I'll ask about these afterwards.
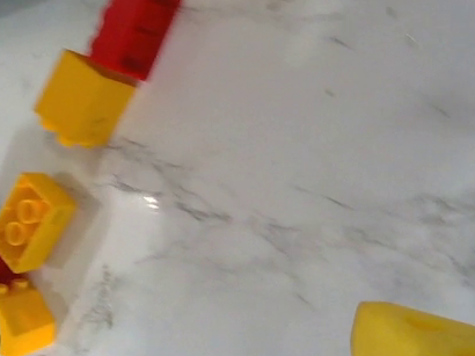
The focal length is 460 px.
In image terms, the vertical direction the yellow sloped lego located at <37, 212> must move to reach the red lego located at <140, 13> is up.
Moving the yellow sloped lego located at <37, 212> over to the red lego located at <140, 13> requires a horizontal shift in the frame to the right.
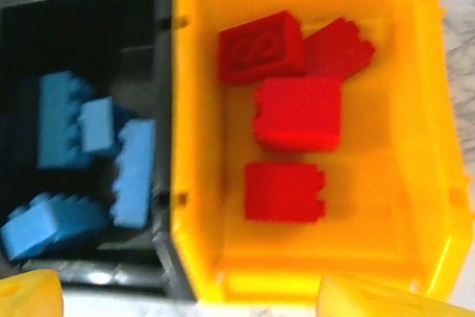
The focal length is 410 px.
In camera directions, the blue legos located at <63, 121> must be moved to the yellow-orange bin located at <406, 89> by 19.0 centimeters right, 1.3 centimeters up and 6.9 centimeters back.
